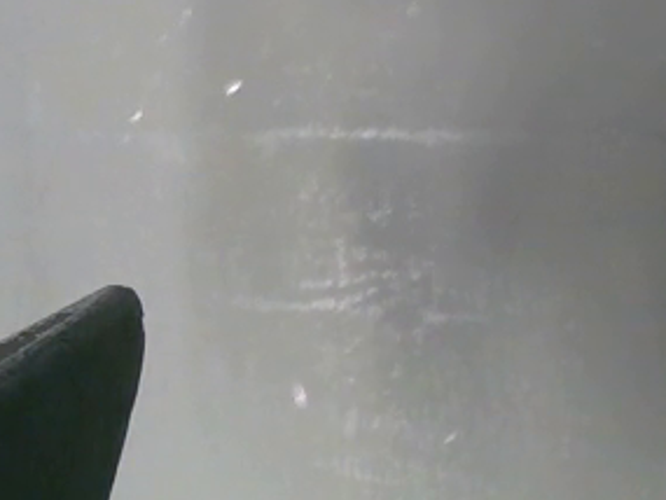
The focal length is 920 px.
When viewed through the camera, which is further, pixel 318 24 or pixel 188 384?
pixel 188 384

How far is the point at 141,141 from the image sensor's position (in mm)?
226

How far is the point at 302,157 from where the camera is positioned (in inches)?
8.00

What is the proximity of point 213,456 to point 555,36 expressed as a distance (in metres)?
0.132

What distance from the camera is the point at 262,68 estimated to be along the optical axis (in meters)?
0.204

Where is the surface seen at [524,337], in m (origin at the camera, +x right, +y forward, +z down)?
(0.039, 0.184, 0.018)

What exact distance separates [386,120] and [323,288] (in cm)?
4.1

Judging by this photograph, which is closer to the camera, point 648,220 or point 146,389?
point 648,220

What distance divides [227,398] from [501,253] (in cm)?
8.1

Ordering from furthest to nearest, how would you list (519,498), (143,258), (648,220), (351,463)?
(143,258), (351,463), (519,498), (648,220)

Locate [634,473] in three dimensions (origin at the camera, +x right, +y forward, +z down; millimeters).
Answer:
(59, 177, 44)

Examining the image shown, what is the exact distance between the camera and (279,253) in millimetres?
211

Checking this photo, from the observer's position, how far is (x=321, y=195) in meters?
0.203

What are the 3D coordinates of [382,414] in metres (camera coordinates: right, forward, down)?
(0.011, 0.205, 0.036)

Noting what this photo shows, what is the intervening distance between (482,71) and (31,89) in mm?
125

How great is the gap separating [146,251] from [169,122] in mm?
33

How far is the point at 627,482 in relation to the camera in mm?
179

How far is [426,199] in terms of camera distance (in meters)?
0.189

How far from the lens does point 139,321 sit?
0.154m

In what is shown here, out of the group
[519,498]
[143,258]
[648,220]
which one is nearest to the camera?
[648,220]

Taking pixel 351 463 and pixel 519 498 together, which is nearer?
pixel 519 498

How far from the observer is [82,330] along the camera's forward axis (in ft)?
0.422

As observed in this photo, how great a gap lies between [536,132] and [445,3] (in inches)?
1.25
